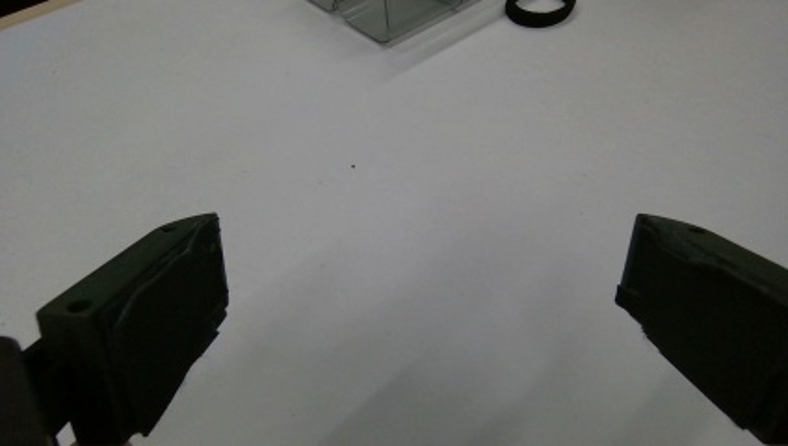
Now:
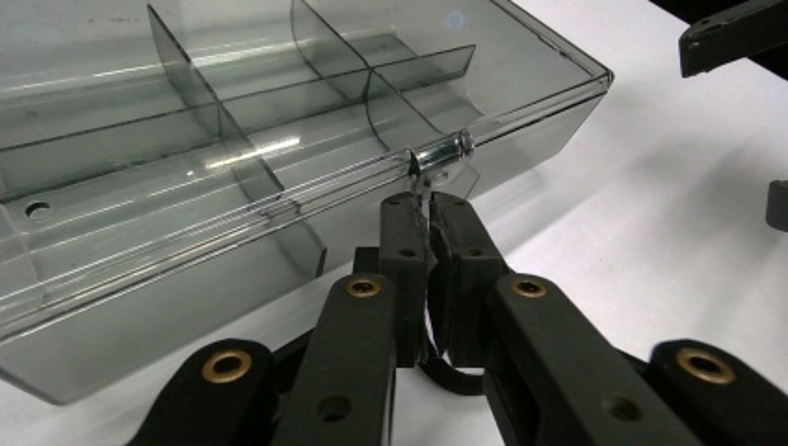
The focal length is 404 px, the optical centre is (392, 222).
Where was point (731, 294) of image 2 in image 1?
out of view
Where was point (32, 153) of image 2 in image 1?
out of view
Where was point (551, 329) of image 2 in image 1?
on the gripper
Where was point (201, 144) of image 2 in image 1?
out of view
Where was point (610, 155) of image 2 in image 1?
out of view
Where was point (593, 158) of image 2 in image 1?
out of view
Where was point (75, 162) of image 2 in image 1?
out of view
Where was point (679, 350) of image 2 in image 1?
on the gripper
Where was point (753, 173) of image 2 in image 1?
out of view
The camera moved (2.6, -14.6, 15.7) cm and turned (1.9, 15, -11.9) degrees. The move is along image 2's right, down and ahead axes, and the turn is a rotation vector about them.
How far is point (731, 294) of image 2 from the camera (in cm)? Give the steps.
Same point in image 1: out of view, so can't triangulate
Depth by eye ≈ 16.4 cm
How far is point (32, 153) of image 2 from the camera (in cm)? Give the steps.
Same point in image 1: out of view, so can't triangulate
Depth by eye ≈ 9.9 cm
